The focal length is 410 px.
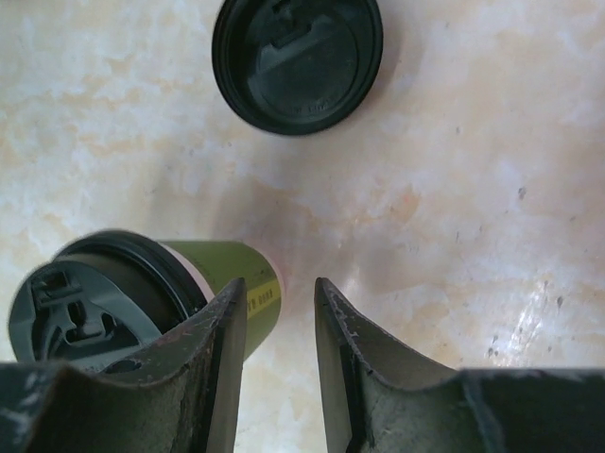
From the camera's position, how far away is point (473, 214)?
214 millimetres

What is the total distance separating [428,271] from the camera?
8.76 inches

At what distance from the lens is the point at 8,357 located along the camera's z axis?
0.334 metres

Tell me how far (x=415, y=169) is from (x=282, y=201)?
0.259 ft

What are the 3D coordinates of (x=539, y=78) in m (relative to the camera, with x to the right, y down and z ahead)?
(0.115, -0.072, 0.201)

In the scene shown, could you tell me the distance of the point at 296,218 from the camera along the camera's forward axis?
0.803ft

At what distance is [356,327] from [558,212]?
15.6cm

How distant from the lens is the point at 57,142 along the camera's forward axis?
0.302 meters

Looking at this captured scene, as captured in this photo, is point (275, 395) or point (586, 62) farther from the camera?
point (275, 395)

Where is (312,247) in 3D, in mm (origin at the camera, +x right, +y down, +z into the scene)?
(6, 13, 242)

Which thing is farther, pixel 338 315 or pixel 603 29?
pixel 603 29

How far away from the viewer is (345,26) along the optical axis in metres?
0.213

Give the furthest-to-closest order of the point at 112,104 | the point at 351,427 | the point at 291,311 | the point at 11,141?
the point at 11,141, the point at 112,104, the point at 291,311, the point at 351,427

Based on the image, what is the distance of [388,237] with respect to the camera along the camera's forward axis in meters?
0.228

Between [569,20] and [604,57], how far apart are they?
2.4 centimetres

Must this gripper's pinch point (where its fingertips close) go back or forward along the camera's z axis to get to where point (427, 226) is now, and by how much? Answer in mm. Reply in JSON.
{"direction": "forward", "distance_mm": 73}

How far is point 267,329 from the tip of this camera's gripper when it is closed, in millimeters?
82

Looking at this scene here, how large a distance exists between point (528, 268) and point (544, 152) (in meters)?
0.058

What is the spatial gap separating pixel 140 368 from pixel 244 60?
0.203 metres

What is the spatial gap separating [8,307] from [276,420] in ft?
0.806

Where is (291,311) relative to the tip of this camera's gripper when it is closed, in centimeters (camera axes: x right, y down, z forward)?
(0.1, 3.1, 10.0)

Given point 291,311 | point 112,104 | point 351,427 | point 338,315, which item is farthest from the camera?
point 112,104

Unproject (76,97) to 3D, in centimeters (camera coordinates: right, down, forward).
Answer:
(-16.6, -9.5, 29.3)

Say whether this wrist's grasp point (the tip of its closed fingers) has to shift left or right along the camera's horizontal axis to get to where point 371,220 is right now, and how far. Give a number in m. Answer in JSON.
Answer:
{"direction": "right", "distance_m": 0.046}

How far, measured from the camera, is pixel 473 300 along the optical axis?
0.710ft

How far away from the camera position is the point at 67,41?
11.55 inches

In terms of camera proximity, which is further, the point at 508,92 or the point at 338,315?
the point at 508,92
